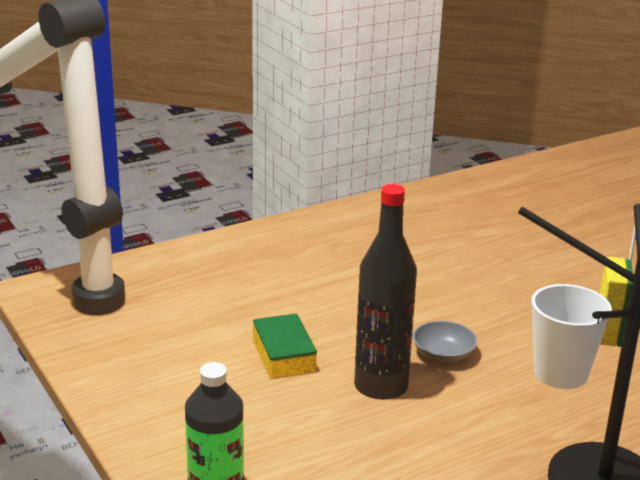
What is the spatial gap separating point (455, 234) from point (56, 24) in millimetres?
801

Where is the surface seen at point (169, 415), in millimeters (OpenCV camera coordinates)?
(-200, 233, 1488)

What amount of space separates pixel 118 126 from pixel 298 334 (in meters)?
2.660

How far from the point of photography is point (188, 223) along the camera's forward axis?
3442 mm

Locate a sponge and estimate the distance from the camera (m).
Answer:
(284, 345), 1.576 m

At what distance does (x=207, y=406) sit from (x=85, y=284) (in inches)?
18.94

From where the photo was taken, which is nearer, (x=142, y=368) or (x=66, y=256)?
(x=142, y=368)

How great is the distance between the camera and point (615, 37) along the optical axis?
380.3cm

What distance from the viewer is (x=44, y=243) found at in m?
3.306

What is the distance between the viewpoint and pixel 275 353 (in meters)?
1.557

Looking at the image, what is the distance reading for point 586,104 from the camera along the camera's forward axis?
3932 mm

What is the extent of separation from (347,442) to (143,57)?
303.1 centimetres

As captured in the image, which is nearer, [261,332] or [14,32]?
[261,332]

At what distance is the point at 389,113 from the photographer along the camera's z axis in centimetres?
249.4

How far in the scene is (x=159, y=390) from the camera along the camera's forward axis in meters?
1.536

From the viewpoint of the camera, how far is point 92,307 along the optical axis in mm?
1692

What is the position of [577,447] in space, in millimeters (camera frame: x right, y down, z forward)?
(328, 264, 1428)

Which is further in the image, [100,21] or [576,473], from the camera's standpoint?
[100,21]
